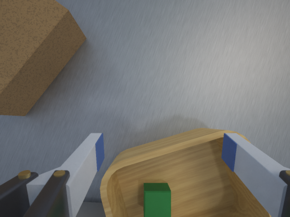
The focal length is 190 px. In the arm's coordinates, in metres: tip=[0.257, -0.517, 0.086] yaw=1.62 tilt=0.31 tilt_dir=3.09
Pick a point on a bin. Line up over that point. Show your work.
Bin: pixel (185, 176)
Spot straight below the gripper: (154, 136)
Offset right in the image ≈ 0.035 m
Offset up in the image ≈ -0.046 m
Image right, in the arm's axes = (cos(yaw), sin(yaw)) = (cos(1.62), sin(1.62)) = (-0.049, 0.999)
Image up, in the arm's axes = (-sin(yaw), cos(yaw)) = (-0.999, -0.049)
Move = offset right × image right + offset up × image up = 0.035 × (-0.049, 0.999) + (-0.046) × (-0.999, -0.049) = (0.044, 0.037) m
Target = tip + move = (0.257, -0.517) + (0.044, 0.037) = (0.301, -0.480) m
Distance to move = √(0.044² + 0.037²) = 0.057 m
Lined up before the move (within 0.02 m)? 0.057 ≥ 0.02, so no
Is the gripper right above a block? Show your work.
Block: pixel (157, 200)
Spot straight below the gripper: (154, 136)
Offset right in the image ≈ 0.000 m
Offset up in the image ≈ -0.060 m
Image right, in the arm's axes = (cos(yaw), sin(yaw)) = (cos(1.62), sin(1.62)) = (-0.049, 0.999)
Image up, in the arm's axes = (-sin(yaw), cos(yaw)) = (-0.999, -0.049)
Move = offset right × image right + offset up × image up = 0.000 × (-0.049, 0.999) + (-0.060) × (-0.999, -0.049) = (0.060, 0.003) m
Target = tip + move = (0.257, -0.517) + (0.060, 0.003) = (0.317, -0.514) m
Distance to move = √(0.060² + 0.003²) = 0.060 m
Lined up (within 0.02 m)? 0.060 ≥ 0.02, so no
